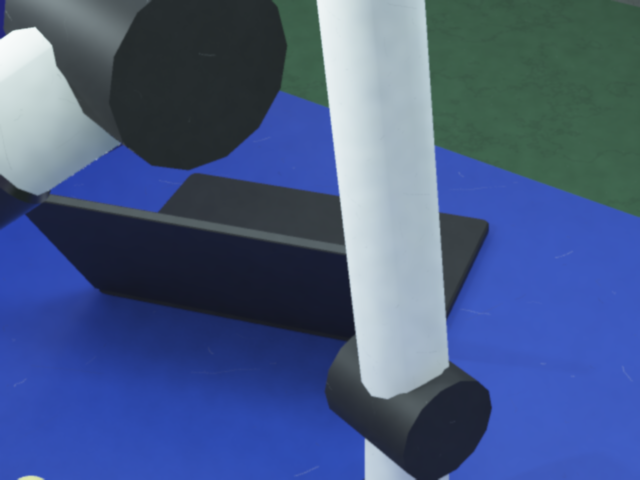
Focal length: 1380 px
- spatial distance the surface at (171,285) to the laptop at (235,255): 14 cm
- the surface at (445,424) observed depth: 90 cm
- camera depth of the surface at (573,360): 119 cm
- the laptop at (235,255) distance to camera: 109 cm
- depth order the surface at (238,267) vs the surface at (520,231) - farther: The surface at (520,231)
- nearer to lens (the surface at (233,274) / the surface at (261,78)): The surface at (261,78)
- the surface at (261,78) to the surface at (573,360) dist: 73 cm
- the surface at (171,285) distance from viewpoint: 121 cm
